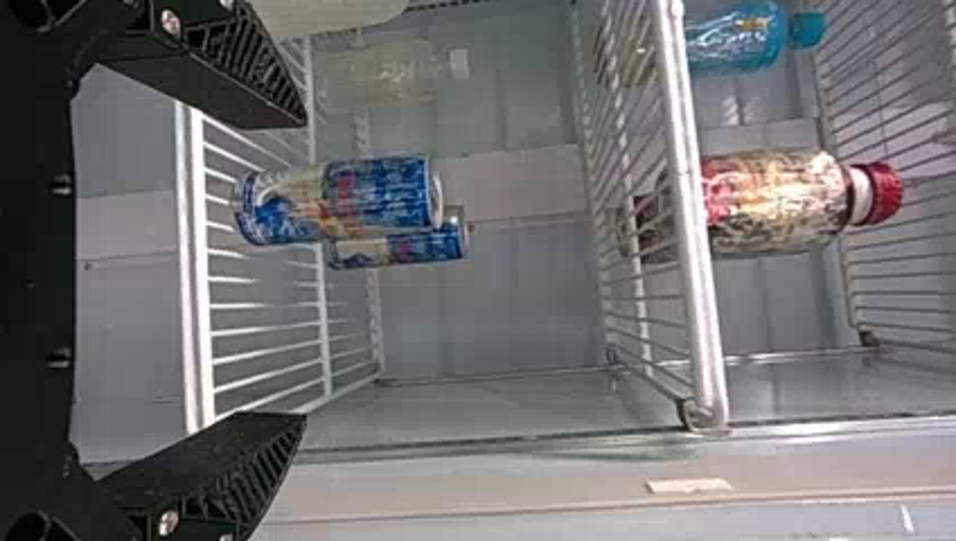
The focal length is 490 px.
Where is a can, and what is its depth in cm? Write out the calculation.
Pixel: (427, 246)
Edges: (330, 247), (467, 231)
Size in pixels = √((467 − 330)² + (247 − 231)²) = 138 px
Physical size ≈ 12.8 cm
Distance = focal length × physical size ÷ size in pixels = 490 × 12.8 ÷ 138 = 45.4 cm
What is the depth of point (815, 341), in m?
0.580
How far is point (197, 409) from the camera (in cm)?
27.4
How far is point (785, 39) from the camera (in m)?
0.447
